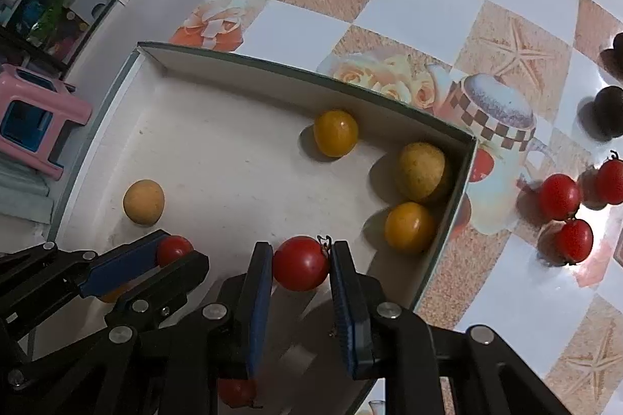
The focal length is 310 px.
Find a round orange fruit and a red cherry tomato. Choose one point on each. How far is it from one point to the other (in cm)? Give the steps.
Round orange fruit: pixel (409, 224), depth ≈ 12.0 cm
Red cherry tomato: pixel (559, 194), depth ≈ 10.6 cm
Offset across the image ≈ 7.4 cm
Depth offset = 12.0 − 10.6 = 1.4 cm
Total distance = √(offset across the image² + depth offset²) = √(7.4² + 1.4²) = 7.5 cm
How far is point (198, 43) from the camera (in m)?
0.21
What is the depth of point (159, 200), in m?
0.17
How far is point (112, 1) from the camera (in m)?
1.22
